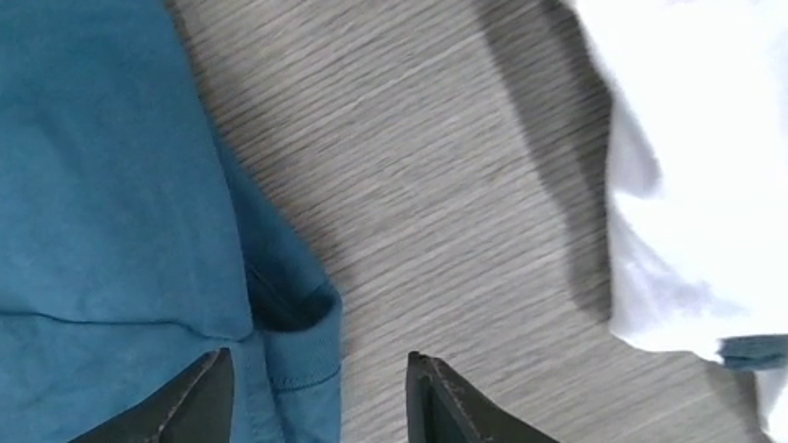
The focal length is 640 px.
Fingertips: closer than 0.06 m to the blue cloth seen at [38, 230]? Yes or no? no
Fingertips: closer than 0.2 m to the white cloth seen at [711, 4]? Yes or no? yes
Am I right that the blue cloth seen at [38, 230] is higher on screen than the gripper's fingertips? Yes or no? yes
